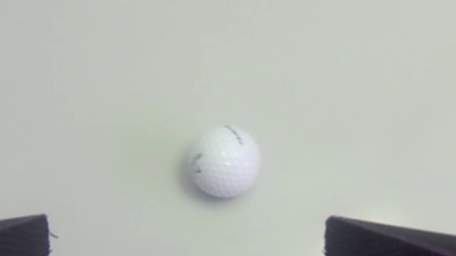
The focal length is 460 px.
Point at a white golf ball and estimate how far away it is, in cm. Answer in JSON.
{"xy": [225, 158], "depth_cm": 25.4}
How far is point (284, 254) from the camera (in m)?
0.264
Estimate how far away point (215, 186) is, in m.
0.259
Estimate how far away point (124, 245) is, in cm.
27.6
